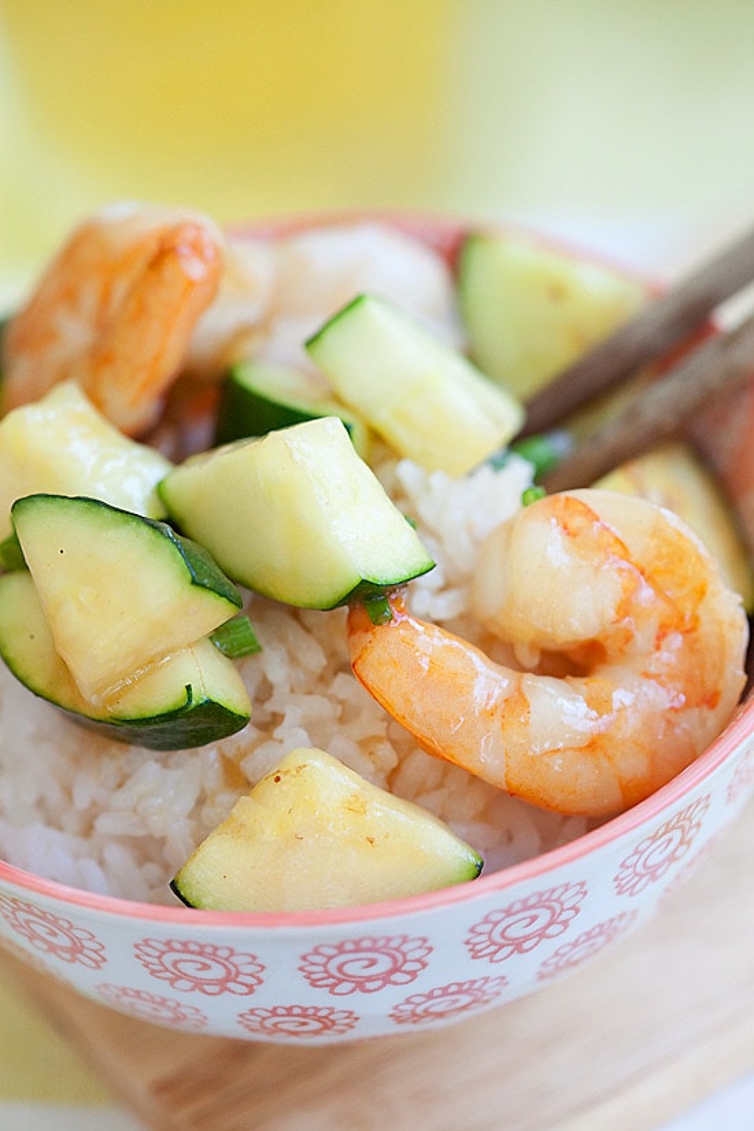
Question: Depth reading at the zucchini chunk at (321, 845)? Tell me briefly.
Answer: Looking through the camera, the zucchini chunk at (321, 845) is about 22.8 centimeters away.

